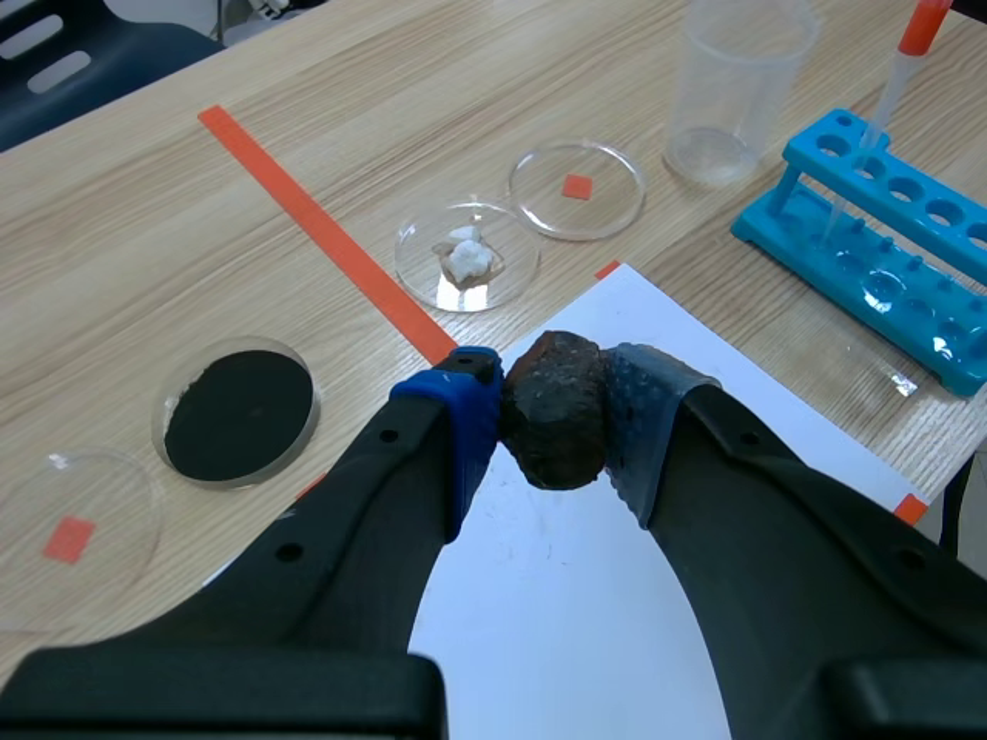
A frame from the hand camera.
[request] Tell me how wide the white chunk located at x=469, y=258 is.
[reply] 29 mm
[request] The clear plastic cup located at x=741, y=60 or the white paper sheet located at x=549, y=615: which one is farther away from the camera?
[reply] the clear plastic cup
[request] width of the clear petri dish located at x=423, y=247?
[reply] 92 mm
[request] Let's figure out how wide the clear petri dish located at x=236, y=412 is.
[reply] 90 mm
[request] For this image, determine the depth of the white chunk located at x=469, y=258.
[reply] 374 mm
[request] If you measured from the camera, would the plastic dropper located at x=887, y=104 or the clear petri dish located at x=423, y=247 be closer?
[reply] the plastic dropper
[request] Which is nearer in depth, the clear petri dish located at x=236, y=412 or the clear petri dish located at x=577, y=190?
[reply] the clear petri dish located at x=236, y=412
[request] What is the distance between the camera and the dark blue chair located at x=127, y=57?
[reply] 985 mm
